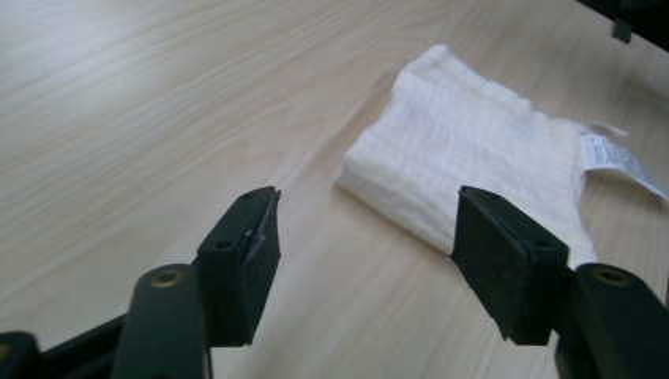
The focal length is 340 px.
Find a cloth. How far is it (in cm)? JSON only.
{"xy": [458, 135], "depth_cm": 22.3}
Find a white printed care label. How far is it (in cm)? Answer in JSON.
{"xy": [605, 155], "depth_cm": 23.5}
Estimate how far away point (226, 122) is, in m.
0.211
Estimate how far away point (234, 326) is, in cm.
7.1
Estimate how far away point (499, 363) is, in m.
0.173
